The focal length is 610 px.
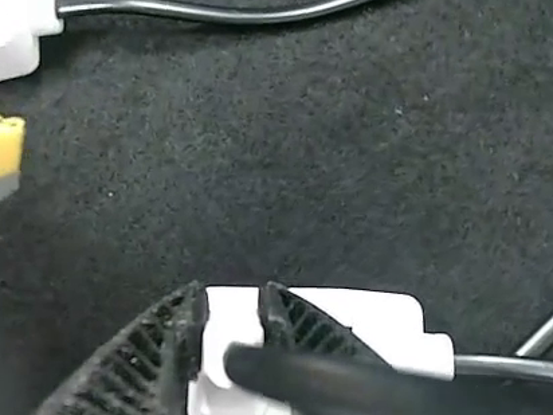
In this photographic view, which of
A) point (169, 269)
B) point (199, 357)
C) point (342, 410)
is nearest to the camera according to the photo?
point (342, 410)

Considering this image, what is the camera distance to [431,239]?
143 millimetres

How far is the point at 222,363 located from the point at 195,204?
0.143 feet

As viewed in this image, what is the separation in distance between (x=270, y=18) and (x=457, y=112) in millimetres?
51

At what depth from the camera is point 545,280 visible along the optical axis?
14.0 centimetres

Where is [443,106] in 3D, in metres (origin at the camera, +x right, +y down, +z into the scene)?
(0.040, -0.024, 0.149)

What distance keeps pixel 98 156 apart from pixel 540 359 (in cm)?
11.3

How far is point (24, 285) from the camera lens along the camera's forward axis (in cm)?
14.5

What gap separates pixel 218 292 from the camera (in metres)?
0.128

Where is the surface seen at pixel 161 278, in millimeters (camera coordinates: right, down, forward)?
(-27, 17, 144)

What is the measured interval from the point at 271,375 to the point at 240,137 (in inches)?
2.59

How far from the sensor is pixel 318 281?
0.466ft

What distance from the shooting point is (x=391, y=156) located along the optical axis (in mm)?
147

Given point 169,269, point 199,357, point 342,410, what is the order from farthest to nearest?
1. point 169,269
2. point 199,357
3. point 342,410

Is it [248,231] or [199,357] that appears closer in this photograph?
[199,357]

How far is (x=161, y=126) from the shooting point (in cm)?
15.0

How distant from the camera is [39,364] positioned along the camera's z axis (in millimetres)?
141

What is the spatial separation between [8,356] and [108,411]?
2.48 inches

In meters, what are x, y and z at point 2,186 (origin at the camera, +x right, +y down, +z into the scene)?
(-0.044, -0.003, 0.099)

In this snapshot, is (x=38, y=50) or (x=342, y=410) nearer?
(x=342, y=410)

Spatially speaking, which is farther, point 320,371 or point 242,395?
point 242,395

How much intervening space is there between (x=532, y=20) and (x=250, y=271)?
92mm

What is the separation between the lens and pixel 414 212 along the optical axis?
0.473 ft
